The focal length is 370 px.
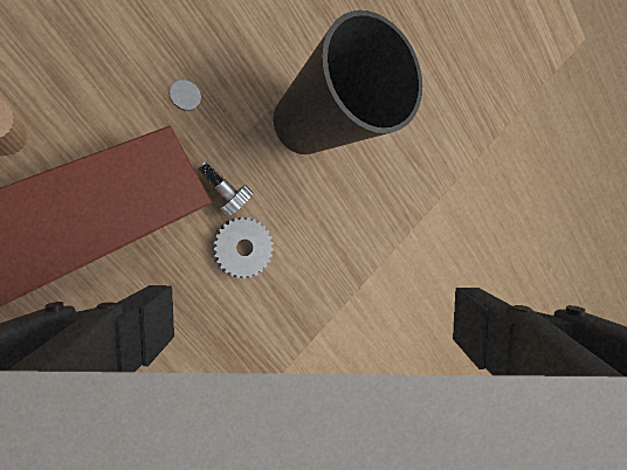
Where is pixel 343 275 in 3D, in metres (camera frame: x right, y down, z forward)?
(0.024, 0.033, 0.298)

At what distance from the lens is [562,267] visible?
77.86 inches

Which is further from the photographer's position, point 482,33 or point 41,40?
point 482,33

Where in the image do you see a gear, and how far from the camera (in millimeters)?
(231,254), 247 millimeters

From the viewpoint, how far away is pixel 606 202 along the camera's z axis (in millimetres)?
2229

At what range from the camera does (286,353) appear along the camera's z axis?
0.27m

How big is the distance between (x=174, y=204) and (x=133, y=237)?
0.091 ft

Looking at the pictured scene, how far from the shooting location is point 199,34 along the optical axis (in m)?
0.25

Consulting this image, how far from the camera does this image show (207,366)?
246 millimetres

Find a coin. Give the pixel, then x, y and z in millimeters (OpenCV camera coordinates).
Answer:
(185, 95), at (-86, -94, 244)

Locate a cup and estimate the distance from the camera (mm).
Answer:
(359, 78), 250 mm

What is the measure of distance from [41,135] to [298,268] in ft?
0.60

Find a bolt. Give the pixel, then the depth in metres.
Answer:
[226,189], 0.239 metres

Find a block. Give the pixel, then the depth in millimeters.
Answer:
[57,223], 178 millimeters

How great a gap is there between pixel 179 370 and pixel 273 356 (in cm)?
6.4

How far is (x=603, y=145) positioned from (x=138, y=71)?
109.57 inches

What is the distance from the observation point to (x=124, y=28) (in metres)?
0.23

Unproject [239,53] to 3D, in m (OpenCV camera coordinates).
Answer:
(-0.055, -0.133, 0.265)

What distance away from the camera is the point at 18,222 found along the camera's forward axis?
0.17 metres

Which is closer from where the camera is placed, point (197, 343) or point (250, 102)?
point (197, 343)

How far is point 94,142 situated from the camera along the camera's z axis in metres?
0.22
